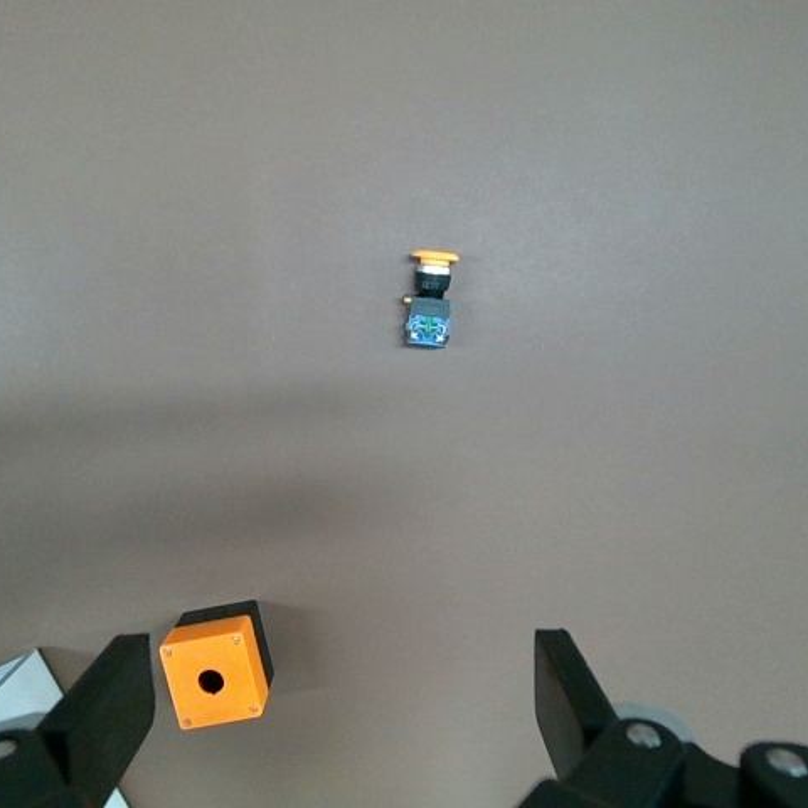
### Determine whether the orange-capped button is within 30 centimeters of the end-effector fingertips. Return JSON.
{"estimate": false}

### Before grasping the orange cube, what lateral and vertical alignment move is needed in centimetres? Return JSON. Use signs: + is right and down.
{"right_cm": -12.5, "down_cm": 19.7}

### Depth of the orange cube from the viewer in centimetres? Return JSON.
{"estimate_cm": 53.8}

